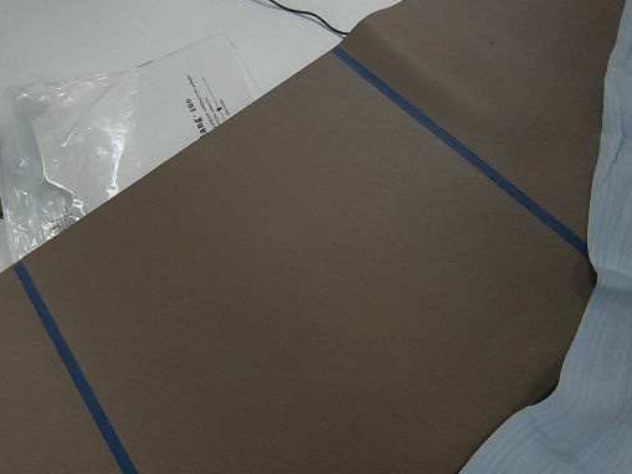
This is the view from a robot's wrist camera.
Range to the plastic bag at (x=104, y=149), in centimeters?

71.5 centimeters

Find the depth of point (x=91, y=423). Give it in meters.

0.467 meters

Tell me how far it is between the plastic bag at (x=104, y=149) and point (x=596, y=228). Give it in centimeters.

55.6 centimeters

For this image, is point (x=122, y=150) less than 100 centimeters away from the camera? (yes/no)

Yes

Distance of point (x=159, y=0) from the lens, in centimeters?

87.9 centimeters

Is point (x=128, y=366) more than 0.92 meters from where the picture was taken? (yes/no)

No

